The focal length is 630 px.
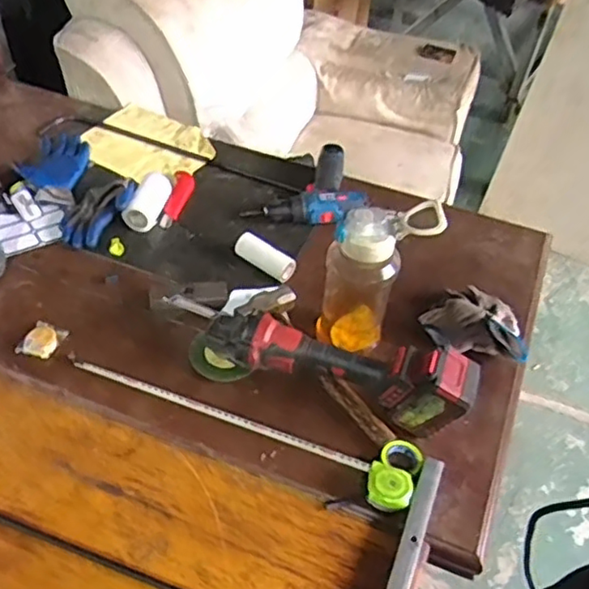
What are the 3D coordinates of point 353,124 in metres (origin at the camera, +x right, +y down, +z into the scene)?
(0.204, -0.585, 2.319)

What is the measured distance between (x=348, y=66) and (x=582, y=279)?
107.6cm

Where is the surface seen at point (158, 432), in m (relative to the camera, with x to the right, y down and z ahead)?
(-0.189, 0.191, 0.851)

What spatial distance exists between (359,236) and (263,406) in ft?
0.87

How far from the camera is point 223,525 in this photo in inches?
29.95

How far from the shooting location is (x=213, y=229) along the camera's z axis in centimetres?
116.4

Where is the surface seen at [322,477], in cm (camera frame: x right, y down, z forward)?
(3.8, 24.3, 81.4)

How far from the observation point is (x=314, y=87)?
216.7 centimetres

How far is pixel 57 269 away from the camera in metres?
1.06

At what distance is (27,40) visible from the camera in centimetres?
165.7

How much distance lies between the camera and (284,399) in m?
0.88

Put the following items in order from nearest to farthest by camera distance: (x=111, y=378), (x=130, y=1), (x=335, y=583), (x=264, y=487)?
1. (x=335, y=583)
2. (x=264, y=487)
3. (x=111, y=378)
4. (x=130, y=1)

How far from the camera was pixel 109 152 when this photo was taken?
1304 millimetres

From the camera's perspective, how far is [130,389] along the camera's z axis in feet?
2.91

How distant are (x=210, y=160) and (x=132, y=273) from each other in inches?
13.96

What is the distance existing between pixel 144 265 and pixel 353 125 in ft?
4.59

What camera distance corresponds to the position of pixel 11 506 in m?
0.75

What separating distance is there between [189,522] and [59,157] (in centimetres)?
81.1

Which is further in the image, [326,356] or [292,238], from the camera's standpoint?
[292,238]

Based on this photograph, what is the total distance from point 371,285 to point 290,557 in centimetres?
37.1

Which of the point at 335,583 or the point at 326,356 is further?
the point at 326,356

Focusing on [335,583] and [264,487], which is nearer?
[335,583]

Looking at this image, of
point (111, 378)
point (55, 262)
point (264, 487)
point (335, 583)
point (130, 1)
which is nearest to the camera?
point (335, 583)
